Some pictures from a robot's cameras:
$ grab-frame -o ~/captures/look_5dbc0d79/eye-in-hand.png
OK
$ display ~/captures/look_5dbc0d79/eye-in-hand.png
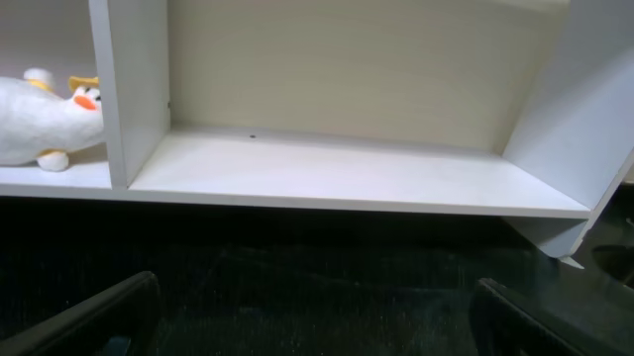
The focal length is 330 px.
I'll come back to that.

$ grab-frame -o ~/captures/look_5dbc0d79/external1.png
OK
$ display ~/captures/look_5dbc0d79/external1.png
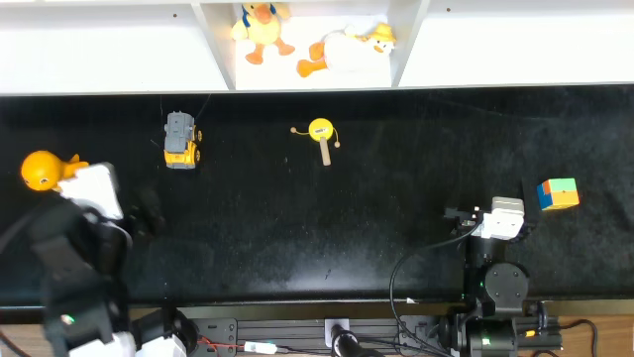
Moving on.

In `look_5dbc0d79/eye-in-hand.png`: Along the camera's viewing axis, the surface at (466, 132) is 53cm out.
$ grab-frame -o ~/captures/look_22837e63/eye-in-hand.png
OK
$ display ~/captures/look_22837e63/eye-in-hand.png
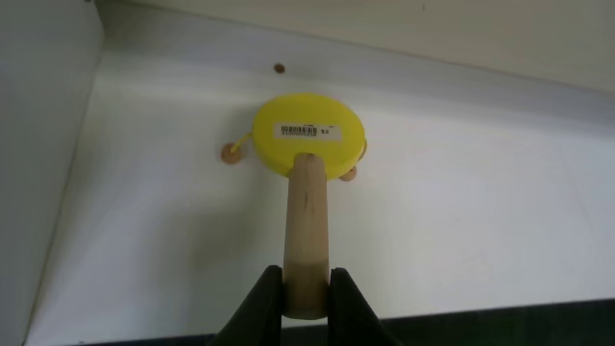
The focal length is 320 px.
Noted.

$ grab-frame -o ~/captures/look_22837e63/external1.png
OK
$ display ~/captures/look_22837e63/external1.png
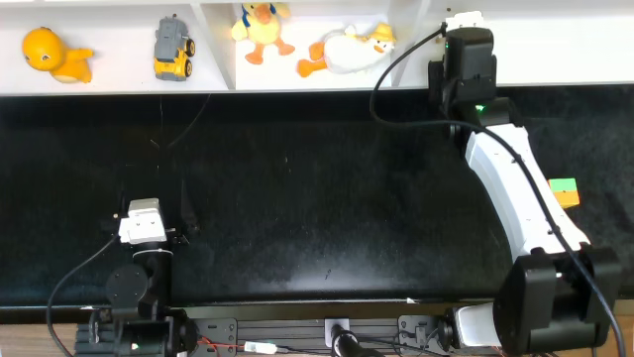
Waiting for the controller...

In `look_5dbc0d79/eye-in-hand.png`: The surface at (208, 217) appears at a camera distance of 43cm.
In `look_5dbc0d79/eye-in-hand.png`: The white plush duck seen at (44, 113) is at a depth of 29cm.
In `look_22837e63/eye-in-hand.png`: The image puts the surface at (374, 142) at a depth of 21cm.
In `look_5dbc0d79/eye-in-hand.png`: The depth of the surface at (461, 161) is 48cm.
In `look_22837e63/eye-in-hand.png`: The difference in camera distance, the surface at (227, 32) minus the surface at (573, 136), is -7cm.
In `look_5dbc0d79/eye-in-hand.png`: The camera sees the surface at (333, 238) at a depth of 42cm.
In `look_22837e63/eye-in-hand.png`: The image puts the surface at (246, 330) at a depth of 7cm.
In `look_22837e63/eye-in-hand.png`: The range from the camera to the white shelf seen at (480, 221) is 21cm.
